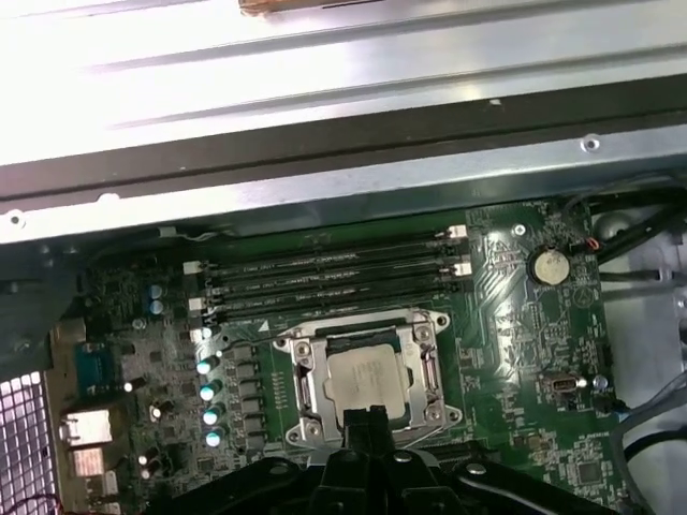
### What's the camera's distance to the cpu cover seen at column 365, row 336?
Roughly 0.244 m.

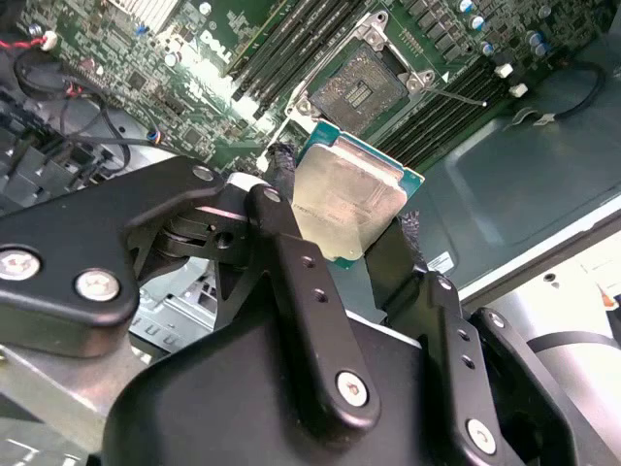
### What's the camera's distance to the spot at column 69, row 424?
Roughly 0.060 m.

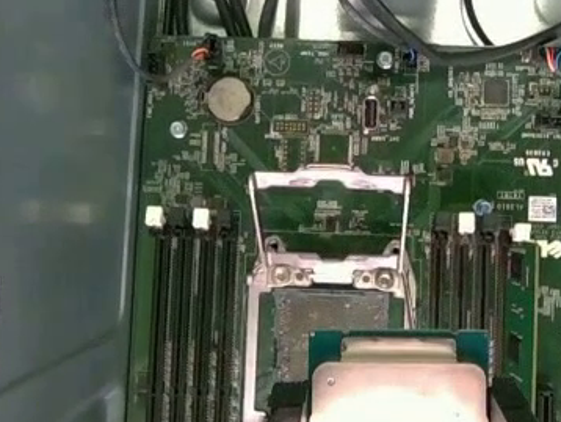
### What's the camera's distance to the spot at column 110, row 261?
Roughly 0.275 m.

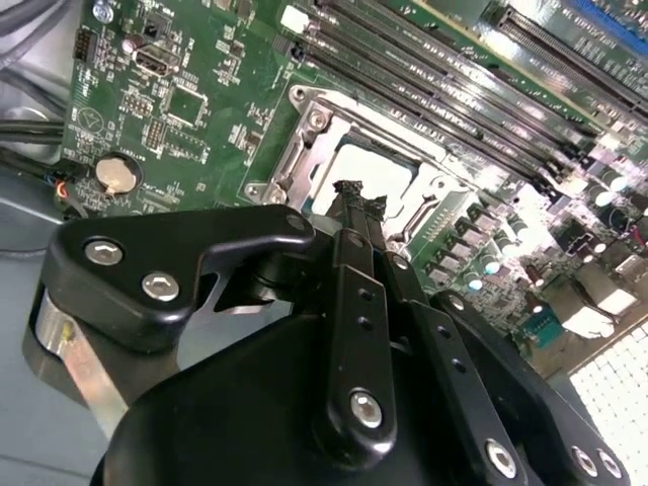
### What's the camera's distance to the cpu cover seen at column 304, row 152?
Roughly 0.193 m.

